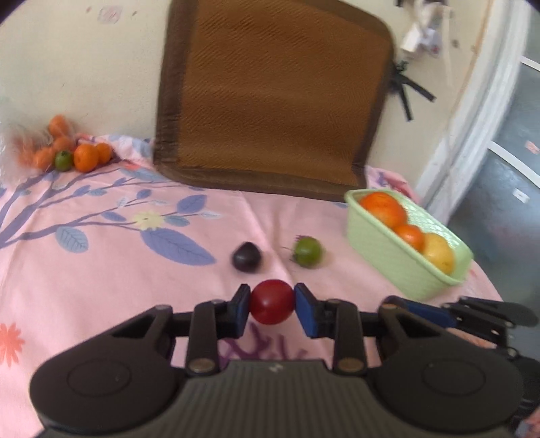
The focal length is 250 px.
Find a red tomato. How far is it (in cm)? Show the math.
Location: (272, 297)
Edges: (272, 279), (272, 324)
Span in the image = 324 - 279 = 45 px
True span ≈ 2.6 cm
Depth = focal length * true span / span in the image = 250 * 2.6 / 45 = 14.4 cm
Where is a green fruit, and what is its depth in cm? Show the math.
Location: (308, 248)
Edges: (304, 267), (311, 237)
Span in the image = sqrt((311 - 304)^2 + (267 - 237)^2) = 31 px
True span ≈ 2.8 cm
Depth = focal length * true span / span in the image = 250 * 2.8 / 31 = 22.6 cm
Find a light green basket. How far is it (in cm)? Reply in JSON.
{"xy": [377, 244], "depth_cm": 26.0}
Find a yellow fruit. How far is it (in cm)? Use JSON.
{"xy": [437, 251], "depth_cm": 23.7}
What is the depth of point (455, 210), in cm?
52.9
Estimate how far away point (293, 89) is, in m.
0.34
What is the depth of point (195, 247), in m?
0.21
